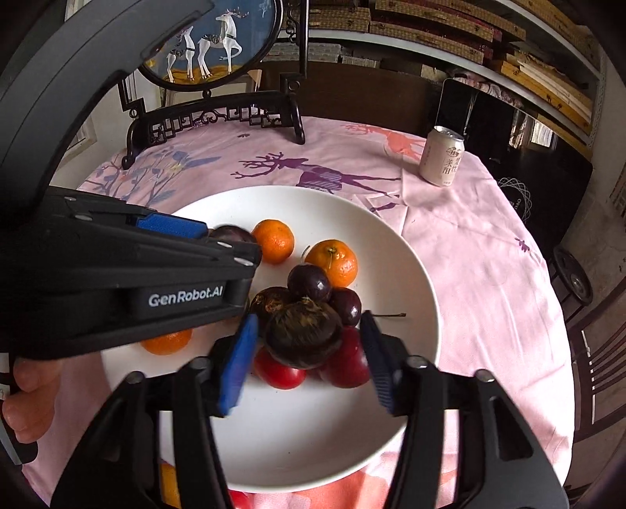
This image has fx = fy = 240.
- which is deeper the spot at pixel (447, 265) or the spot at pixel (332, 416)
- The spot at pixel (447, 265).
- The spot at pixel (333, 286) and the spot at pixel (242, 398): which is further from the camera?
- The spot at pixel (333, 286).
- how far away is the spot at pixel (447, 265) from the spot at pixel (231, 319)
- Roughly 21.0 centimeters.
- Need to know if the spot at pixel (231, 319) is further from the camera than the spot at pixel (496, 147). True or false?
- False.
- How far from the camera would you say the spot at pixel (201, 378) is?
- Roughly 6.7 centimeters.
